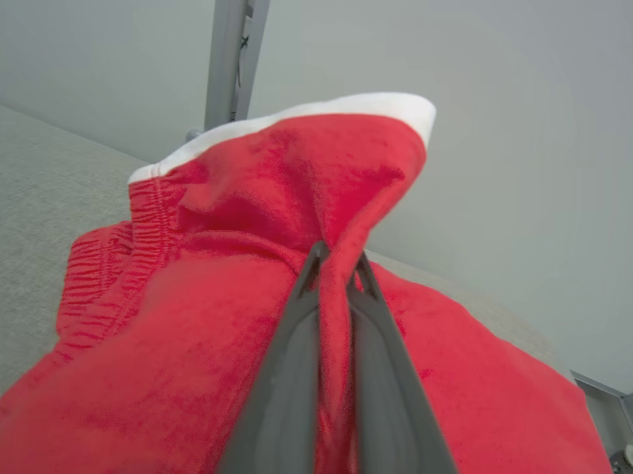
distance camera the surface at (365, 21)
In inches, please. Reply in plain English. 14.5 in from the camera.
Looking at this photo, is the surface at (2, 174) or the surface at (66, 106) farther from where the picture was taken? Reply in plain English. The surface at (66, 106) is deeper.
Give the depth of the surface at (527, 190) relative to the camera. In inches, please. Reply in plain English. That's 18.6 in.
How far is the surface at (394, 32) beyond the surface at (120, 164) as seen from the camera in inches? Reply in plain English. It's 4.0 in deeper.
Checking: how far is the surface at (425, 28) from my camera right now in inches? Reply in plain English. About 14.5 in.
